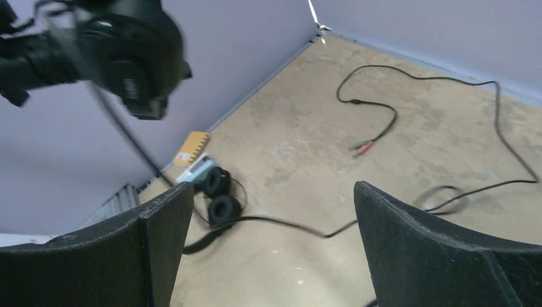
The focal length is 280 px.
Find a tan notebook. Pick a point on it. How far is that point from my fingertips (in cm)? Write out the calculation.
Where the fingertips would meet: at (273, 186), depth ≈ 15.0 cm
Tan notebook: at (196, 141), depth ≈ 76.5 cm
Forward = object depth - fingertip depth = 76.5 - 15.0 = 61.5 cm
Right of the fingertips ≈ -21.8 cm
Down from the fingertips ≈ -6.2 cm
Distance = sqrt(forward^2 + right^2 + down^2) = sqrt(61.5^2 + (-21.8)^2 + (-6.2)^2) = 65.5 cm
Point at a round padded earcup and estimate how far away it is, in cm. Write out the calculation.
Position in the image: (217, 183)
Opposite edges: (213, 197), (222, 169)
Apparent size = sqrt((222 - 213)^2 + (197 - 169)^2) = 29 px
Physical size ≈ 6.3 cm
Distance from the camera = focal length * physical size / apparent size = 280 * 6.3 / 29 = 60.8 cm
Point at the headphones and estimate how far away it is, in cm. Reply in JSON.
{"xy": [224, 209], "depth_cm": 56.3}
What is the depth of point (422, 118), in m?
0.518
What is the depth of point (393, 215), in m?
0.100
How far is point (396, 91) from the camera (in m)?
0.578
